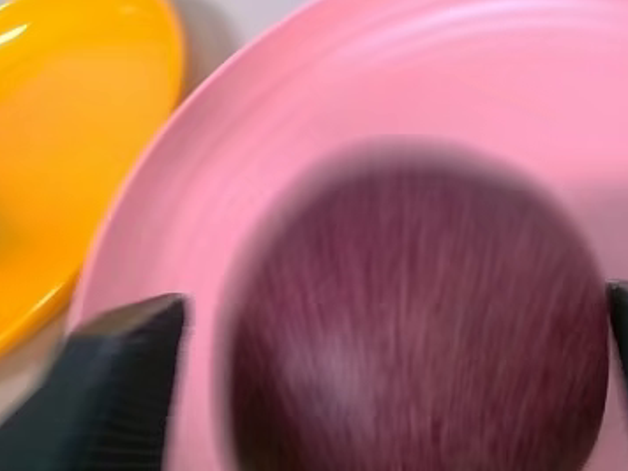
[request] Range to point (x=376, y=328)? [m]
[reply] 0.084 m, roughly.
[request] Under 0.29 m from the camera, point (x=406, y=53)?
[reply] Yes
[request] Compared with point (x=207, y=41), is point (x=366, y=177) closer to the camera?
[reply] Yes
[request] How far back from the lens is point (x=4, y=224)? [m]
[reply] It's about 0.270 m away.
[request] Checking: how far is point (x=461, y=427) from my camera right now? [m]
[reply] 0.080 m or so.
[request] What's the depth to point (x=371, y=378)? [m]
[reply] Around 0.082 m.
